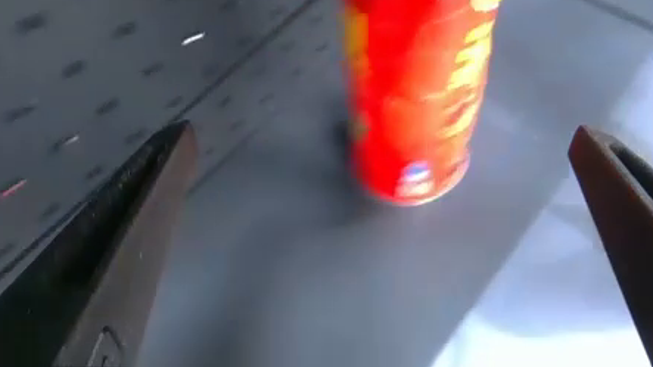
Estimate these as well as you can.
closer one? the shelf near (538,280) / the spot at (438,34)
The spot at (438,34).
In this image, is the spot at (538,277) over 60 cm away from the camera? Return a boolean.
False
